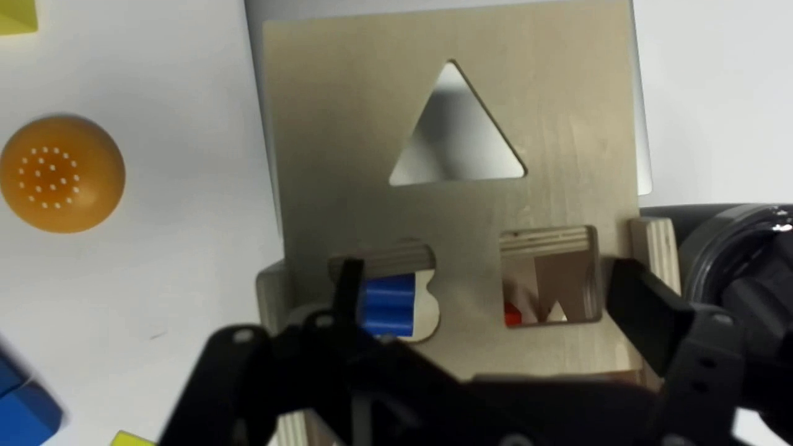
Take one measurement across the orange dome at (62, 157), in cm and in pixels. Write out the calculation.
Real span ≈ 6.9 cm
Edges: (62, 115), (62, 233)
Apparent span = 233 - 115 = 118 px
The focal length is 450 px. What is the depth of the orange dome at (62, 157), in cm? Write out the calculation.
Depth = focal length · real span / apparent span = 450 · 6.9 / 118 = 26.3 cm
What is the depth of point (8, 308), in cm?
27.9
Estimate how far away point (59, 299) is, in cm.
28.0
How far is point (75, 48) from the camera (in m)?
0.272
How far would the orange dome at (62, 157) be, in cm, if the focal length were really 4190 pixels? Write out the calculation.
Depth = focal length · real span / apparent span = 4190 · 6.9 / 118 = 245.0 cm
